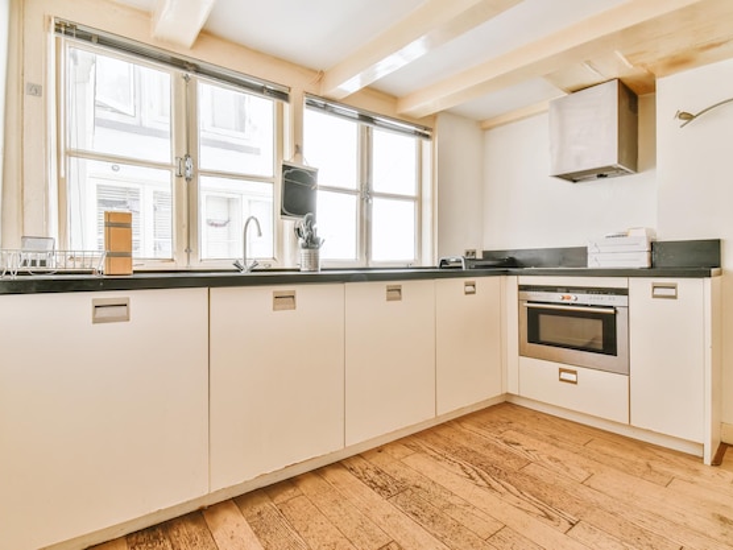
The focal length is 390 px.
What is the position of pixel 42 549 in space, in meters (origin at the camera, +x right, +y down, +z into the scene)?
(-1.07, 0.91, 1.29)

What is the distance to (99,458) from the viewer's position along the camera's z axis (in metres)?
1.34

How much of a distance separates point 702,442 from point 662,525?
0.80 metres

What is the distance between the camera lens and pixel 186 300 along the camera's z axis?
151 centimetres

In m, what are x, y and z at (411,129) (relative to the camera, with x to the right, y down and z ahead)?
(0.41, -1.30, 3.55)

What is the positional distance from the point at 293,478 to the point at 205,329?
870 mm

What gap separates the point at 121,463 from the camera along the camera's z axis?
138cm

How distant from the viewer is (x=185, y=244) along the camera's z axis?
2414 mm

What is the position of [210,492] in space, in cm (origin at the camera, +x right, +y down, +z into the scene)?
(-63, 88, 158)

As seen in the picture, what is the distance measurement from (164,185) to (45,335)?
136 cm

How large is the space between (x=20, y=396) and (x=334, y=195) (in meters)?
2.38

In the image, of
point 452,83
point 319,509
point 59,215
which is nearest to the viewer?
point 319,509

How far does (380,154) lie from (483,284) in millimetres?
1518

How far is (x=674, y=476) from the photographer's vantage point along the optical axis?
1.89 metres

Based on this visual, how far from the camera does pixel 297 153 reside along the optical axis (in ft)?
9.45

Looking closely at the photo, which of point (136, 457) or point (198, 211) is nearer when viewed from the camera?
point (136, 457)

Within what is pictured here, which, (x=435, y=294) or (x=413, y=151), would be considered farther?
(x=413, y=151)

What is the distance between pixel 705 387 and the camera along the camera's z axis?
2044 millimetres

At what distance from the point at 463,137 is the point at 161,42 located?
265 cm

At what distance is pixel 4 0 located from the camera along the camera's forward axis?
1.81 meters

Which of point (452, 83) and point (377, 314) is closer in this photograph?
point (377, 314)

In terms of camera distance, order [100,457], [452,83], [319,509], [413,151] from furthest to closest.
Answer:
[413,151]
[452,83]
[319,509]
[100,457]

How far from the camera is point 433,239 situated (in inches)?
145
